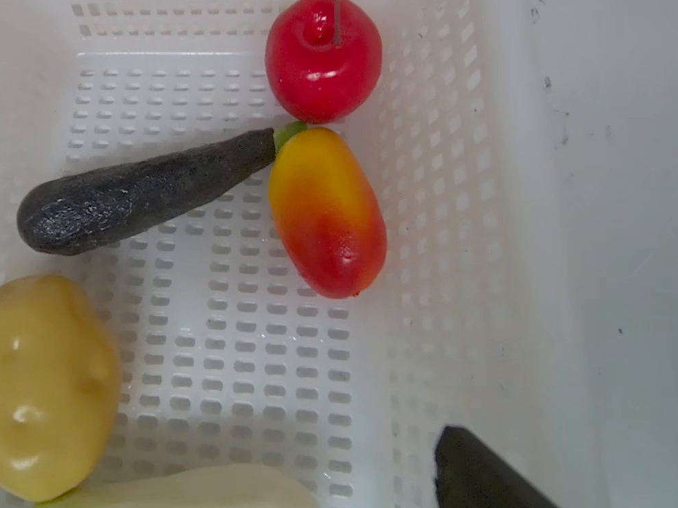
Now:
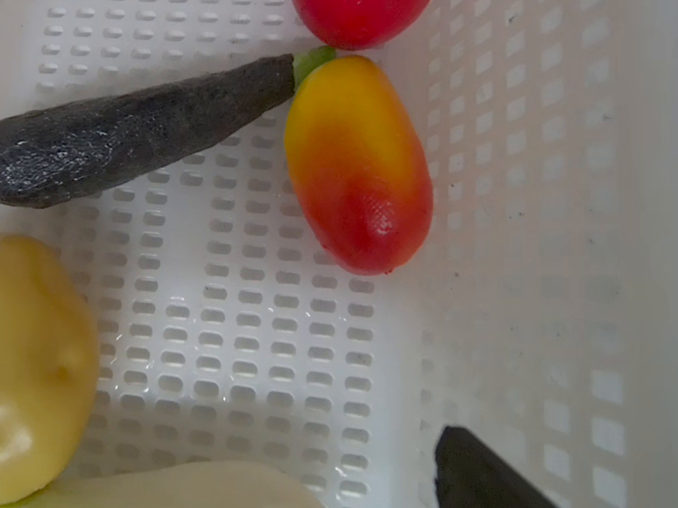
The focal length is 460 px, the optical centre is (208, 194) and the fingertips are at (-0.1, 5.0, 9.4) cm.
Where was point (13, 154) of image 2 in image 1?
[53, 209]
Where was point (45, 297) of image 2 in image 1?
[79, 323]
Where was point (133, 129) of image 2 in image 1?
[148, 188]
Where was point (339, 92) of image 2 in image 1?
[309, 155]
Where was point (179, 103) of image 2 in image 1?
[185, 166]
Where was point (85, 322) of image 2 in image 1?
[109, 350]
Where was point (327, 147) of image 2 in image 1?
[301, 196]
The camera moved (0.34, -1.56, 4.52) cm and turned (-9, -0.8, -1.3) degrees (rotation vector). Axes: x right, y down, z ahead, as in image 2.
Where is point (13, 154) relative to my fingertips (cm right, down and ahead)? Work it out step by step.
Match in image 1: (53, 209)
Lens distortion: small
Without the rotation = (53, 209) rotated by (9, 0.8, 1.3) degrees = (59, 133)
Shift in x = 59 − 13 = 46 px
Pixels from centre = 59 − 208 = -149 px
Depth = (focal length × move right − pixels from centre × move ahead) ÷ shift = (460 × 0.34 − (-149) × 4.52) ÷ 46 = (156.4 − (-673.48)) ÷ 46 = 829.88 ÷ 46 = 18.0 cm
Right of the camera = (x − centre x) × depth ÷ focal length = (13 − 208) × 18.0 ÷ 460 = -7.6 cm
Down from the camera = (y − centre y) × depth ÷ focal length = (154 − 194) × 18.0 ÷ 460 = -1.6 cm
From the fingertips = (right, down, depth) − fingertips = (-7.6, -1.6, 18.0) − (-0.1, 5.0, 9.4) = (-7.5, -6.6, 8.6) cm
Is that point where the fingertips would close? no
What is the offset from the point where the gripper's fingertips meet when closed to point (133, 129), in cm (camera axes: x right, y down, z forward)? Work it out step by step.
Match in image 1: (148, 188)
Lens distortion: small
Without the rotation = (148, 188) rotated by (9, 0.8, 1.3) degrees = (155, 114)
Shift in x = 155 − 133 = 22 px
Pixels from centre = 155 − 208 = -53 px
Depth = (focal length × move right − pixels from centre × move ahead) ÷ shift = (460 × 0.34 − (-53) × 4.52) ÷ 22 = (156.4 − (-239.56)) ÷ 22 = 395.96 ÷ 22 = 18.0 cm
Right of the camera ≈ -3.0 cm
Down from the camera ≈ -2.4 cm
From the fingertips = (right, down, depth) − fingertips = (-3.0, -2.4, 18.0) − (-0.1, 5.0, 9.4) = (-2.9, -7.4, 8.6) cm
Is that point where the fingertips would close? no
